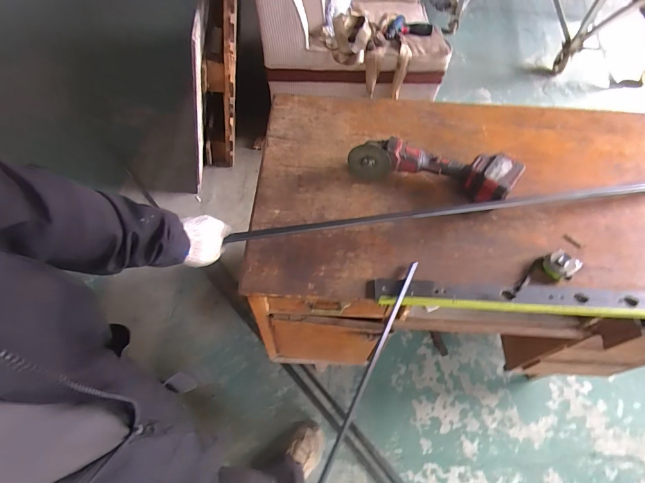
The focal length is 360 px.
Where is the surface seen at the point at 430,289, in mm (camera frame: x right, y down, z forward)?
(219, 98, 734)

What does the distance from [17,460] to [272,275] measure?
55.3cm

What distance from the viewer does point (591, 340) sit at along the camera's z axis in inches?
39.30

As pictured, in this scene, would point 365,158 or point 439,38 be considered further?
point 439,38

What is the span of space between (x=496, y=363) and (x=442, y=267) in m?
0.858

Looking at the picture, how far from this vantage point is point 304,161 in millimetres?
923

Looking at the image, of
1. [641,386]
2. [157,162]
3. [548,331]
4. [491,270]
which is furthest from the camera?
[157,162]

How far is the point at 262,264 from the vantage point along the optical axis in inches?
30.26

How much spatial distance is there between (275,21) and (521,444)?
71.63 inches

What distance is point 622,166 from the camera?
974mm

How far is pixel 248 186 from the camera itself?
6.209 feet

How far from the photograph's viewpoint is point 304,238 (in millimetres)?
799

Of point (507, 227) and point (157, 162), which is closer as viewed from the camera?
point (507, 227)

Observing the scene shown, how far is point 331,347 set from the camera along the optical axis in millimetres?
1076

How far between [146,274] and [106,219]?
3.891 ft

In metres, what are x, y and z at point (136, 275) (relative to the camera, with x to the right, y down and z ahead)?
(-0.798, 0.145, 1.556)

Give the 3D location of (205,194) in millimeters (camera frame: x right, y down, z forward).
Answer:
(-616, -248, 1903)

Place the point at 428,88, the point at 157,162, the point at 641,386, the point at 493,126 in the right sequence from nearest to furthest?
the point at 493,126
the point at 641,386
the point at 428,88
the point at 157,162

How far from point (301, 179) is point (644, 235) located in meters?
0.825

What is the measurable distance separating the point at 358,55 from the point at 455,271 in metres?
1.105

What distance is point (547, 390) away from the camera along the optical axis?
1.371 meters

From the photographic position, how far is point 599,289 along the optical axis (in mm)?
759
